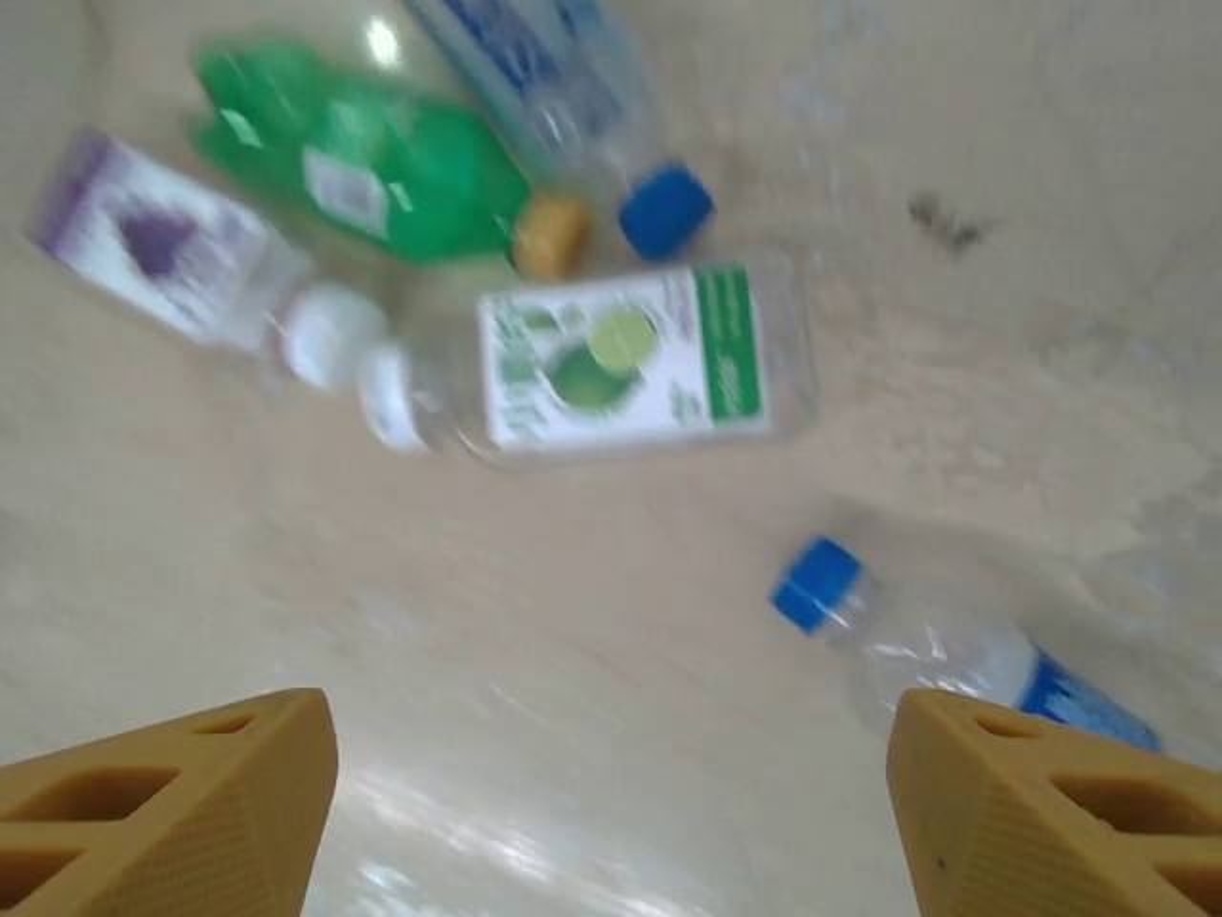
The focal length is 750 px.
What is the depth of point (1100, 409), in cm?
26.6
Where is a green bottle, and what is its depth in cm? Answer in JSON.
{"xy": [382, 172], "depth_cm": 25.7}
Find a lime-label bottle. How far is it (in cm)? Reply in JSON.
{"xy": [611, 363], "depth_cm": 25.5}
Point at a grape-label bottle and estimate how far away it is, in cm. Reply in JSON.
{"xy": [163, 239], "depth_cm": 29.0}
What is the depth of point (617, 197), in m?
0.28
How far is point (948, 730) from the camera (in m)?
0.08
